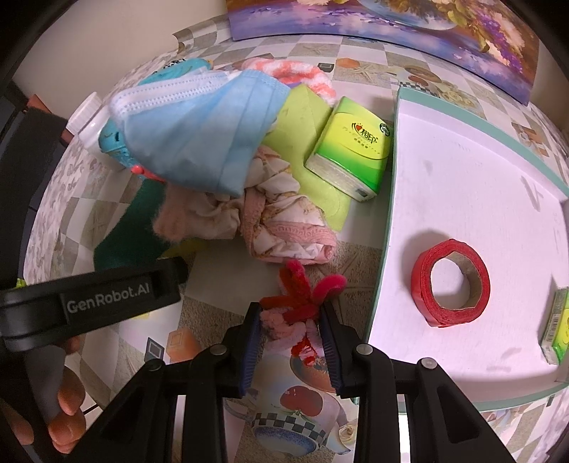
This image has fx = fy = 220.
**Question:** What's the range from the camera to the white tray at [461, 178]?
A: 13.0 cm
B: 29.3 cm
C: 19.5 cm
**Answer:** A: 13.0 cm

**Question:** For this image, is the blue face mask at [198, 132] less than 4 cm away from the camera?
A: Yes
B: No
**Answer:** B: No

**Question:** Camera-to-spot at pixel [404, 106] range?
A: 27.2 cm
B: 51.5 cm
C: 14.4 cm
**Answer:** C: 14.4 cm

**Question:** I'd like the distance from the camera to the spot at pixel [370, 307].
A: 23.5 cm
B: 12.3 cm
**Answer:** B: 12.3 cm

**Question:** What depth would a depth sensor at the camera report for the spot at pixel [455, 379]?
A: 15.5 cm
B: 6.0 cm
C: 24.9 cm
D: 9.6 cm
**Answer:** D: 9.6 cm

**Question:** Which object, the spot at pixel [150, 123] or the spot at pixel [197, 330], has more distance to the camera?
A: the spot at pixel [197, 330]
B: the spot at pixel [150, 123]
**Answer:** A: the spot at pixel [197, 330]

**Question:** What's the depth of the spot at pixel [219, 399] in this frame?
A: 3.7 cm
B: 5.4 cm
C: 1.7 cm
D: 2.5 cm
**Answer:** B: 5.4 cm

